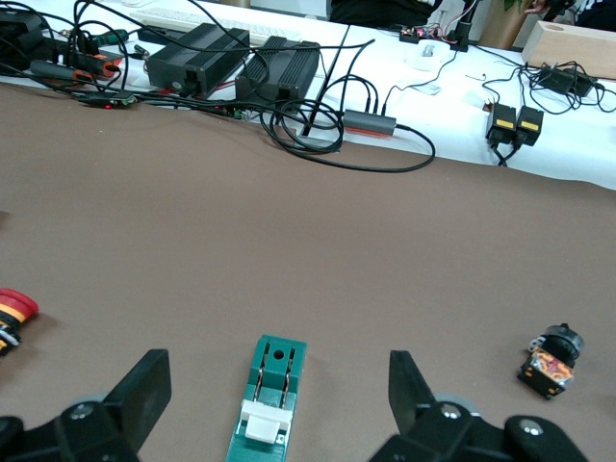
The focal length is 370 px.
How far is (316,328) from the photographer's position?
384 mm

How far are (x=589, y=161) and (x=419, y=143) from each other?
33.2 centimetres

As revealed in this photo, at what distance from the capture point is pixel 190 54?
720mm

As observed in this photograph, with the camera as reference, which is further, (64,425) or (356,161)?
(356,161)

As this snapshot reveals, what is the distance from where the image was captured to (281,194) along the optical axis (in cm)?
52.9

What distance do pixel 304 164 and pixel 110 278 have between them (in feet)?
1.046

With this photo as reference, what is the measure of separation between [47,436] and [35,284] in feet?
1.191

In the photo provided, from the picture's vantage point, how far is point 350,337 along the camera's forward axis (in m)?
0.380

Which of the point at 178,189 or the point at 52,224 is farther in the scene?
the point at 178,189

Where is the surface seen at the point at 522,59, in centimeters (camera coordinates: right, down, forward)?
(60.9, -50.8, 106.5)

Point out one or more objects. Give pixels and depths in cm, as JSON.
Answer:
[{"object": "load switch", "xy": [269, 404], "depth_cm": 29.4}]

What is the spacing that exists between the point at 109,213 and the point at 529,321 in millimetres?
520

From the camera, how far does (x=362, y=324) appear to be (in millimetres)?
392

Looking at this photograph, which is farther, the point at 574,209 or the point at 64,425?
the point at 574,209

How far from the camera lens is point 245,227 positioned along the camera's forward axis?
1.563ft

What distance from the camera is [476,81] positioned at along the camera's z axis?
0.913m

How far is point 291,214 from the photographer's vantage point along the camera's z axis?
0.502 meters

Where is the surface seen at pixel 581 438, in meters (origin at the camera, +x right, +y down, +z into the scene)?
(0.241, 0.180, 0.329)
